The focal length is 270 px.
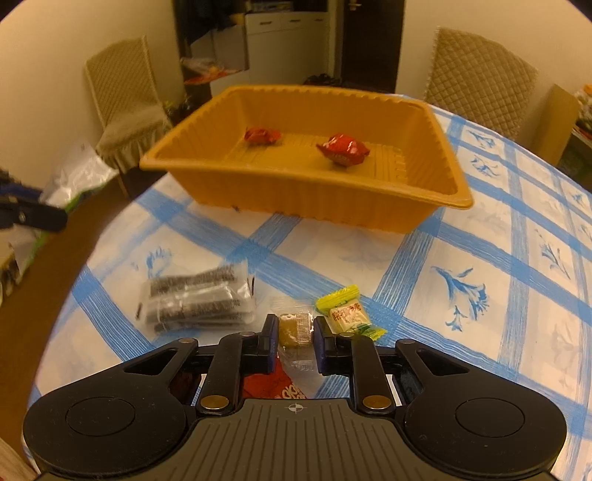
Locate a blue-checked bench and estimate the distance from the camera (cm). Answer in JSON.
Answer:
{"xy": [481, 237], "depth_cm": 23.1}

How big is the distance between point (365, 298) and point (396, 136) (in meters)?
0.235

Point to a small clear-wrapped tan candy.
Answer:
[292,326]

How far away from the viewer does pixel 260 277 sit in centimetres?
20.9

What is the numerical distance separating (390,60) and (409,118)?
280.2 centimetres

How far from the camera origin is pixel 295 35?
76.34 inches

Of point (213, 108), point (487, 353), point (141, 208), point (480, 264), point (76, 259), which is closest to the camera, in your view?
point (487, 353)

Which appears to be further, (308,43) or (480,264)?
(308,43)

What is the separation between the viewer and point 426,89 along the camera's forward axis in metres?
0.871

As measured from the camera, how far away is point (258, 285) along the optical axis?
0.204 meters

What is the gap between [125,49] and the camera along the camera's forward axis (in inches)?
42.94

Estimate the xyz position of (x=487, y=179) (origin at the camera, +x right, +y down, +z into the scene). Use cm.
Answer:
(25.5, -10.2, 29.5)

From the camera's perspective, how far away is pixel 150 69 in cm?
127.3

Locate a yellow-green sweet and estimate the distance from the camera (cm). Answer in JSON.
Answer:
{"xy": [347, 313], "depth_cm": 17.8}

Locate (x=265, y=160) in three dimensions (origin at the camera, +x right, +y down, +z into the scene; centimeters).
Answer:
(-3.5, -11.1, 31.0)

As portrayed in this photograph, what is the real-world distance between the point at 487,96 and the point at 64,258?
2.225 m

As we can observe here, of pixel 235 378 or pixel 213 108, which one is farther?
pixel 213 108

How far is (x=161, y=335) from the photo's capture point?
17.8 centimetres

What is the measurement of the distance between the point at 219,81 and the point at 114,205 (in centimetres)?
115.0

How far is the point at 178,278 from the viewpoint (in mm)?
188
